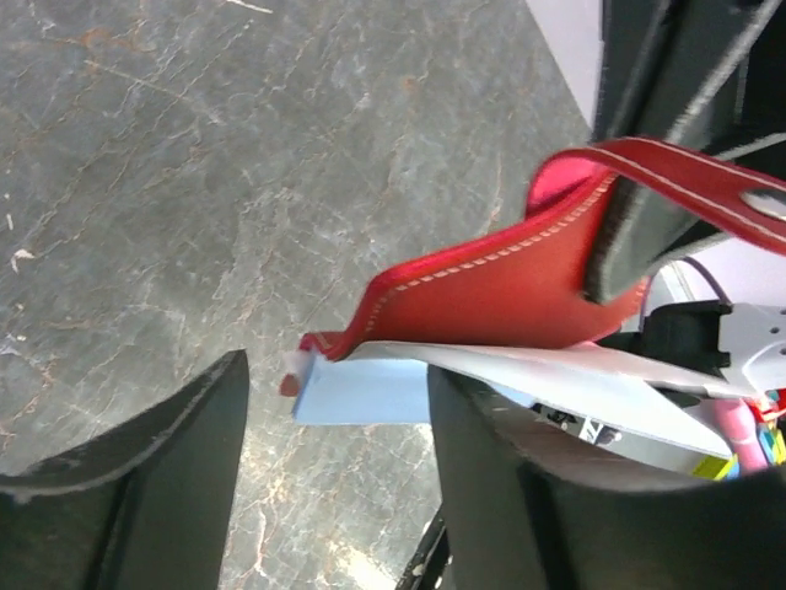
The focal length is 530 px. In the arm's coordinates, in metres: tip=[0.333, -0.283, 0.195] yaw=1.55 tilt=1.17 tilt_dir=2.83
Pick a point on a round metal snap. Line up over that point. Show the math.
Round metal snap: at (771, 202)
Spot straight below the gripper: (337, 362)
Offset right in the image: about 0.016 m
Offset up in the image: about 0.019 m
Image right, in the arm's axes = (cos(yaw), sin(yaw)) = (cos(1.55), sin(1.55)) = (0.021, 1.000)
Image up, in the arm's axes = (-sin(yaw), cos(yaw)) = (-1.000, 0.021)
Move = offset right * image right + offset up * image up = 0.016 * (0.021, 1.000) + 0.019 * (-1.000, 0.021) = (-0.019, 0.016) m
Goal = tip + move = (0.333, -0.283) + (-0.019, 0.016) = (0.314, -0.267) m
Distance to move = sqrt((-0.019)^2 + 0.016^2) = 0.025 m
Lined up already (within 0.02 m)? 0.025 >= 0.02, so no
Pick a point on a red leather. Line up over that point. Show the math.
Red leather: at (490, 291)
Spot straight below the gripper: (337, 362)
Offset right in the image: about 0.005 m
Offset up in the image: about 0.012 m
Image right, in the arm's axes = (cos(yaw), sin(yaw)) = (cos(1.55), sin(1.55)) = (0.021, 1.000)
Image up, in the arm's axes = (-sin(yaw), cos(yaw)) = (-1.000, 0.021)
Move = offset right * image right + offset up * image up = 0.005 * (0.021, 1.000) + 0.012 * (-1.000, 0.021) = (-0.012, 0.005) m
Goal = tip + move = (0.333, -0.283) + (-0.012, 0.005) = (0.321, -0.278) m
Distance to move = sqrt((-0.012)^2 + 0.005^2) = 0.013 m
Lined up already (within 0.02 m)? 0.013 < 0.02, so yes
